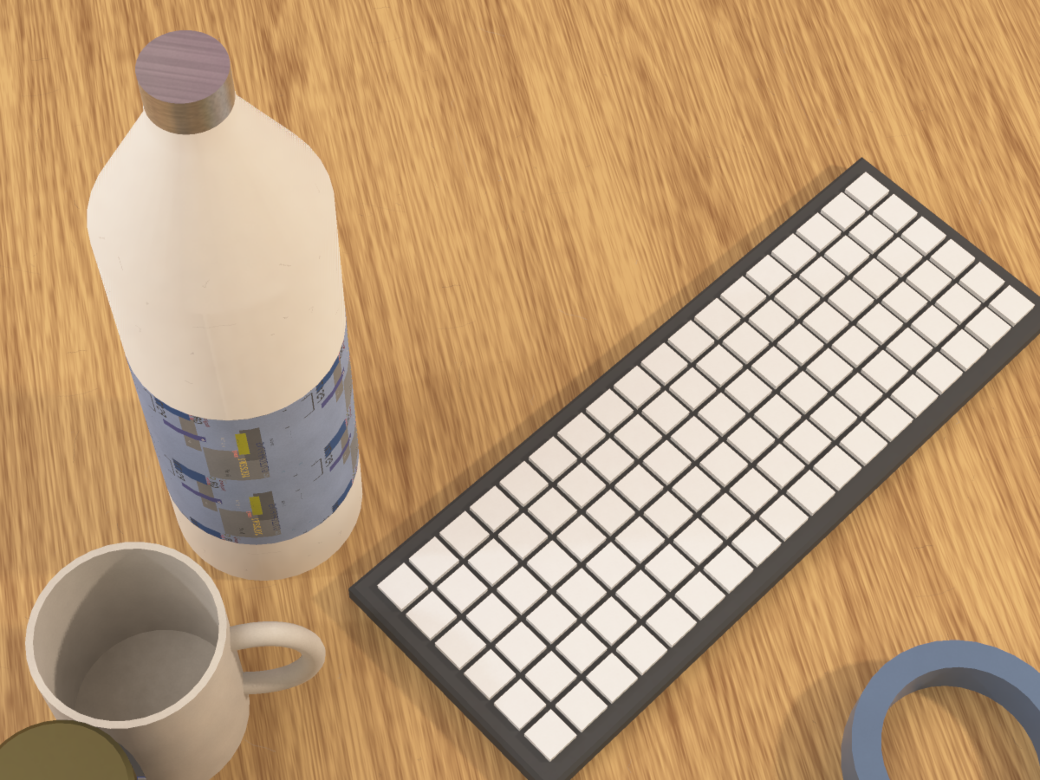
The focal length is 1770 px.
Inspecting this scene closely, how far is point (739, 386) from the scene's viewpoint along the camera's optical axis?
33.60 inches

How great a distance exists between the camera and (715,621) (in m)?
0.796

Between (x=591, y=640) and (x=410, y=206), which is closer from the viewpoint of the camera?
(x=591, y=640)

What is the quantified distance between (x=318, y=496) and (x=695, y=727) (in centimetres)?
19.7

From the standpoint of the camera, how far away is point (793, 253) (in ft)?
2.928

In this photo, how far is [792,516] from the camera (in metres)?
0.820

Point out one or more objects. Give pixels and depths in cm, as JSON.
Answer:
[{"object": "keyboard", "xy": [698, 471], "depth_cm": 83.0}]

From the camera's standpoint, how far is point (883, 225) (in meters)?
0.903

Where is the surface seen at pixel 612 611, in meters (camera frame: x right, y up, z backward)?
(0.041, -0.099, -0.794)

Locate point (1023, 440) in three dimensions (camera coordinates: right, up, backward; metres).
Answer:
(0.246, -0.025, -0.864)

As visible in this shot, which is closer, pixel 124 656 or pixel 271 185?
pixel 271 185

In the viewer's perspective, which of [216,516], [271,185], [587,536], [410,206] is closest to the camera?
[271,185]

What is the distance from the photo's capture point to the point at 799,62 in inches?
38.40

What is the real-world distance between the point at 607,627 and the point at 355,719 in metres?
0.119

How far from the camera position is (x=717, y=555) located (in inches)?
31.99

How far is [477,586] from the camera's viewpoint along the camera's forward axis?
0.798 metres

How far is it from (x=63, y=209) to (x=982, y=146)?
0.487m

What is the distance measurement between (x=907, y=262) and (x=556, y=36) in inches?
9.25
